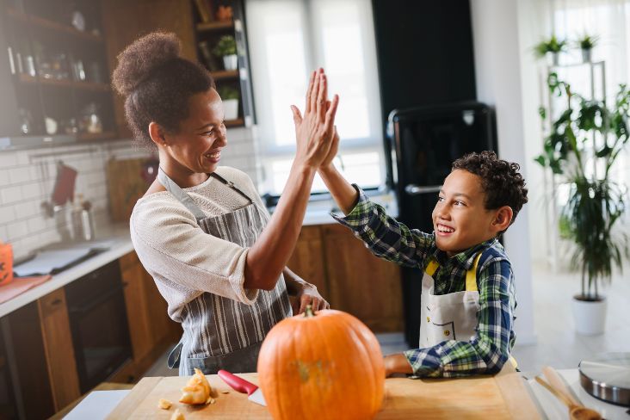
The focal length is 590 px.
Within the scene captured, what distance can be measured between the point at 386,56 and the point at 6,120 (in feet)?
8.52

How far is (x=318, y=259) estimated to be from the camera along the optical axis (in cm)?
384

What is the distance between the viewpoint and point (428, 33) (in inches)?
165

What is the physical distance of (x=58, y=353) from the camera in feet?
8.90

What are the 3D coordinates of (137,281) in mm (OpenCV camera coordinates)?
(-1057, 428, 3527)

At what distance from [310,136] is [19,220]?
2789 mm

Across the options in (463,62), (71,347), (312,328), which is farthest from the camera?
(463,62)

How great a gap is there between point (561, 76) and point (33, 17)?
13.3 feet

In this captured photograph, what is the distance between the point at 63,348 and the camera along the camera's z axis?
108 inches

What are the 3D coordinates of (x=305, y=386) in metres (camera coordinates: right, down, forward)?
(-0.01, 0.26, 0.88)

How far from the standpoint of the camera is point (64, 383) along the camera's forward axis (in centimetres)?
274

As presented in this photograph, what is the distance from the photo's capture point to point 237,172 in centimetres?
143

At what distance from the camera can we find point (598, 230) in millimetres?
3633

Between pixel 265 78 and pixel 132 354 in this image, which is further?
pixel 265 78

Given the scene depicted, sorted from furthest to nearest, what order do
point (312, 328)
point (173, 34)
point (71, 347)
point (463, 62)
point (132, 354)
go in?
point (463, 62) → point (132, 354) → point (71, 347) → point (173, 34) → point (312, 328)

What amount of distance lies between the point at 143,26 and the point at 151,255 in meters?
3.24

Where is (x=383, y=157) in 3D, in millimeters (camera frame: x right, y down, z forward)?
(539, -410, 4668)

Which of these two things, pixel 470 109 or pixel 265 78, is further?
pixel 265 78

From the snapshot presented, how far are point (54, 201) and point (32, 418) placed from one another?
1.44 meters

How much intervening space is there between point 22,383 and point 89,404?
1.57 m

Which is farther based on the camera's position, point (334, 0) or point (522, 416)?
point (334, 0)

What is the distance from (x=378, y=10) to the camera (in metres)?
4.28

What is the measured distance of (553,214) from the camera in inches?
194
